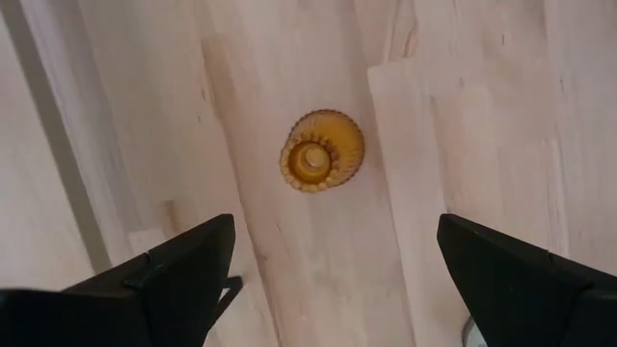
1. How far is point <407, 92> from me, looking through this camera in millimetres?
The camera is separated from point <407, 92> by 262 mm.
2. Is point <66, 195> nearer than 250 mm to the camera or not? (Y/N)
Y
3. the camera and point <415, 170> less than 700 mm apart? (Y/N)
Y
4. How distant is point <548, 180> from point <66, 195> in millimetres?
From point <66, 195> to point <548, 180> it is 340 mm.
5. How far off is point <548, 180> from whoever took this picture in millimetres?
In this image, the depth of point <548, 180> is roughly 258 mm.
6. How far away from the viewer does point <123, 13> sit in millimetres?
The range from the camera to point <123, 13> is 287 mm.
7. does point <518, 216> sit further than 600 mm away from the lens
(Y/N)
N
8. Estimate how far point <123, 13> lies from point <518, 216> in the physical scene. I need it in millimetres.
The Euclidean distance from point <518, 216> to point <123, 13> measures 399 mm.
